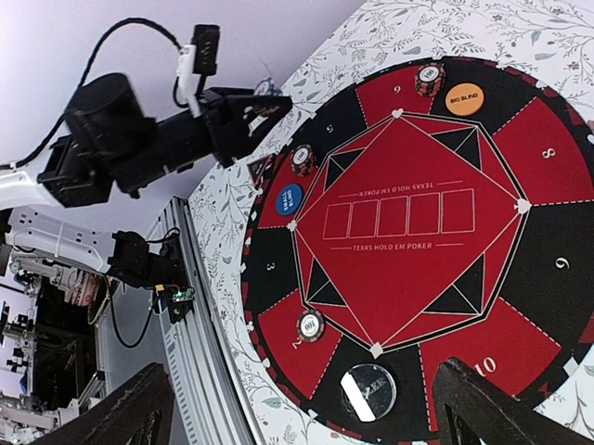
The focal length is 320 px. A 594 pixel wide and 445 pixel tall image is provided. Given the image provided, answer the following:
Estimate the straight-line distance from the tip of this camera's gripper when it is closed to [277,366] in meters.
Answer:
0.301

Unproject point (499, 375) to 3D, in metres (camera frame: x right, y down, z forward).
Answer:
(0.173, 0.133, 0.211)

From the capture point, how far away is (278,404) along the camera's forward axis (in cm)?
34.5

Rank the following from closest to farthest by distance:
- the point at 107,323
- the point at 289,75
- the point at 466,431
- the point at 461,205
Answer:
1. the point at 466,431
2. the point at 461,205
3. the point at 289,75
4. the point at 107,323

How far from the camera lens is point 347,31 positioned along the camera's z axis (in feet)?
1.725

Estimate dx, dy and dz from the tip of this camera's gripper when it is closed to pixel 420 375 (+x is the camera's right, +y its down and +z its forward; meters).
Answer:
(0.113, 0.092, 0.164)

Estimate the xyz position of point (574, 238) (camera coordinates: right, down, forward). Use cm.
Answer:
(24.3, 1.6, 20.5)

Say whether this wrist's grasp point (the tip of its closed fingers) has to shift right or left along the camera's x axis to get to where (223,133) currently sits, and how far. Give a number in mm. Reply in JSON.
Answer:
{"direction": "left", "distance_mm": 74}

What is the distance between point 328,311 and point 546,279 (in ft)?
0.764

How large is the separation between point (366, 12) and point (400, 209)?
429 millimetres

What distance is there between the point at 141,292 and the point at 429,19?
2.663ft

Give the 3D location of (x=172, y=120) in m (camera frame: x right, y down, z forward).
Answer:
(-0.130, -0.104, 0.298)

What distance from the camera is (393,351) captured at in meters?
0.285

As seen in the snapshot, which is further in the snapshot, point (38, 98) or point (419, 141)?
point (38, 98)

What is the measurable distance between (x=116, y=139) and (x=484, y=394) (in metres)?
0.302

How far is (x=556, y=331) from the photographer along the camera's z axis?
0.192 metres

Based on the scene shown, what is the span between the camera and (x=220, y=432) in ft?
1.262

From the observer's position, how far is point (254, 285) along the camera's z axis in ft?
1.449

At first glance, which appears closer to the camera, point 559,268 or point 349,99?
point 559,268

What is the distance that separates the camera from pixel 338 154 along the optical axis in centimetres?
42.5

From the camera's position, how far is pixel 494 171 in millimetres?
277

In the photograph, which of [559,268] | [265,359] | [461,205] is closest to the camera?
[559,268]

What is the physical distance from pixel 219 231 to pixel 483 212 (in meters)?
0.423

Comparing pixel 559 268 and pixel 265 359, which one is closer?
pixel 559 268

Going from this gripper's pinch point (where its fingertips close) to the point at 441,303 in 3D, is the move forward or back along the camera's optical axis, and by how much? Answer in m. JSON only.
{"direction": "forward", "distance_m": 0.178}

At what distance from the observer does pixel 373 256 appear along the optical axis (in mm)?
339

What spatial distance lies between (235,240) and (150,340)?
31.2cm
